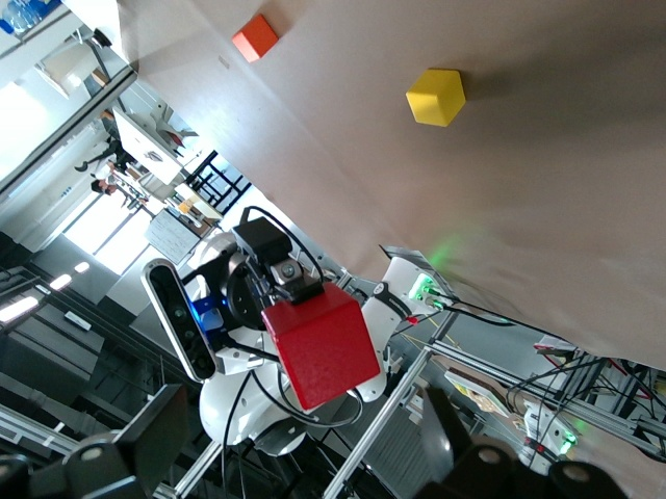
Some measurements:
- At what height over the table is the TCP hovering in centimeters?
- roughly 38.9 cm
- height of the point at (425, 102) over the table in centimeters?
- roughly 4.9 cm
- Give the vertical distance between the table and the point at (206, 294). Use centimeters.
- roughly 39.5 cm
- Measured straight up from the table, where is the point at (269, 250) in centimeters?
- roughly 33.7 cm
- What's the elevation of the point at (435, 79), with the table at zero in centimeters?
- roughly 1.8 cm
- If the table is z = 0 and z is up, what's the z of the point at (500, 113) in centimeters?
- roughly 0.0 cm
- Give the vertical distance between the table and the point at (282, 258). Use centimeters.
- roughly 33.5 cm
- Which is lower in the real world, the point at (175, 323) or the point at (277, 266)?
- the point at (277, 266)
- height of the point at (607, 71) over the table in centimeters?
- roughly 0.0 cm
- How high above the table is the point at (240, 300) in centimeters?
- roughly 37.9 cm
